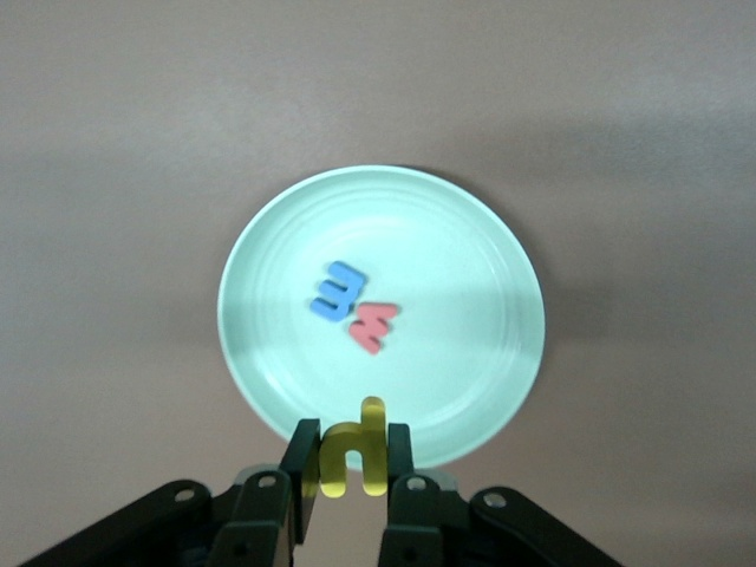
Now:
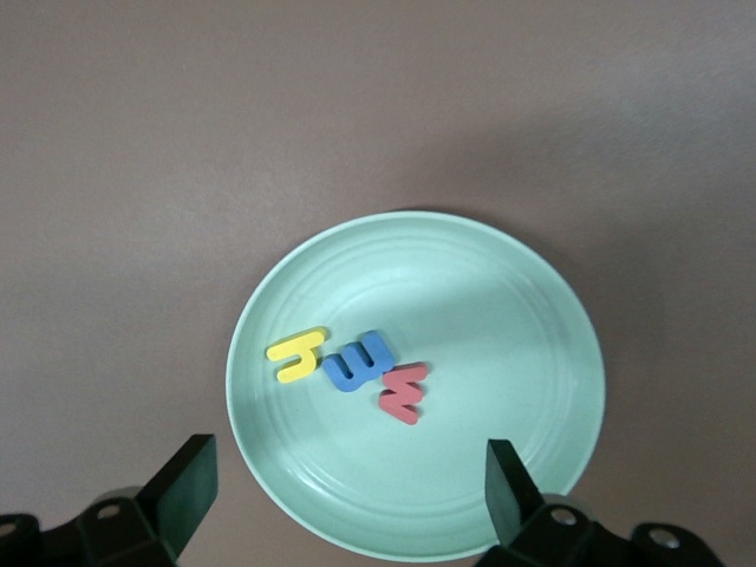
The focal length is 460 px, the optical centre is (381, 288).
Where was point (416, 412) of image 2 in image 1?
[378, 345]
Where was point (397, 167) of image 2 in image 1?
[412, 126]
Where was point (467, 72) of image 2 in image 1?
[494, 54]
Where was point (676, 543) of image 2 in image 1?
on the gripper
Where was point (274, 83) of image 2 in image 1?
[319, 21]
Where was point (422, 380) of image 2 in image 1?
[390, 319]
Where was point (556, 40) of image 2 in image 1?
[581, 44]
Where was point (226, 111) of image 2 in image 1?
[269, 37]
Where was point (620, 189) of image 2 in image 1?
[602, 193]
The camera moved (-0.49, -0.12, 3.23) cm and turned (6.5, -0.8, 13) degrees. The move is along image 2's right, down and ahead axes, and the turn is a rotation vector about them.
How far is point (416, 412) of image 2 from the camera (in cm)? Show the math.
Same point in image 1: (378, 345)
Lens distortion: small
Without the rotation = (378, 345) rotated by (-6.5, 0.8, -13) degrees = (404, 397)
Disparity in y = 397 - 412 = -15 px
Pixels from centre = 397 - 288 = 109 px
Depth = (focal length * move down - pixels from centre * move ahead) / disparity = (460 * (-0.12) - 109 * 3.23) / (-15) = (-55.2 - 352.07) / (-15) = -407.27 / (-15) = 27.2 cm
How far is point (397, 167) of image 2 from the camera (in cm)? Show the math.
Same point in image 1: (412, 126)
Lens distortion: small
Without the rotation = (412, 126) rotated by (-6.5, 0.8, -13) degrees = (387, 179)
Disparity in y = 179 - 167 = 12 px
Pixels from centre = 179 - 288 = -109 px
Depth = (focal length * move down - pixels from centre * move ahead) / disparity = (460 * (-0.12) - (-109) * 3.23) / 12 = (-55.2 - (-352.07)) / 12 = 296.87 / 12 = 24.7 cm
